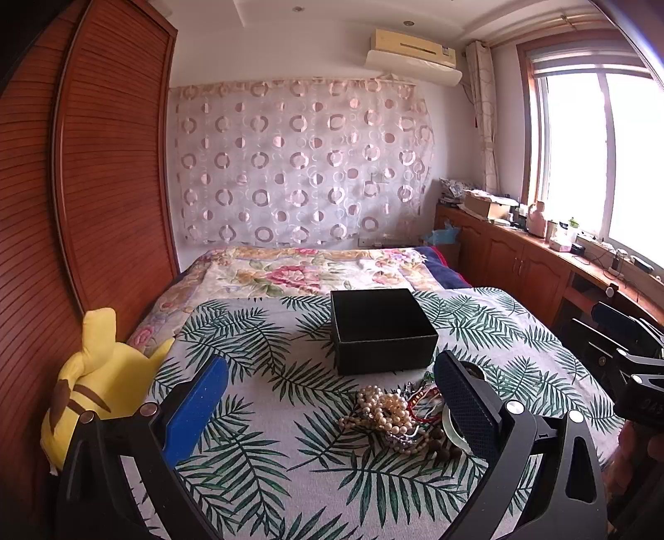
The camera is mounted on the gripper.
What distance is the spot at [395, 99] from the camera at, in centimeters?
Depth: 173.7 centimeters.

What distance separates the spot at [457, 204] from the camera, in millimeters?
Roughly 1970 millimeters from the viewpoint.

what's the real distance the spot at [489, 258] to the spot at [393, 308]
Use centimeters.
Best guess: 156.0 centimeters.

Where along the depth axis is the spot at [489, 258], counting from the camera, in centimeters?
156.3 centimeters from the camera.

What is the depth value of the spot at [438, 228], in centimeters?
Looks like 220.1 centimeters.

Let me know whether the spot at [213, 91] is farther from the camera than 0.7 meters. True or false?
True

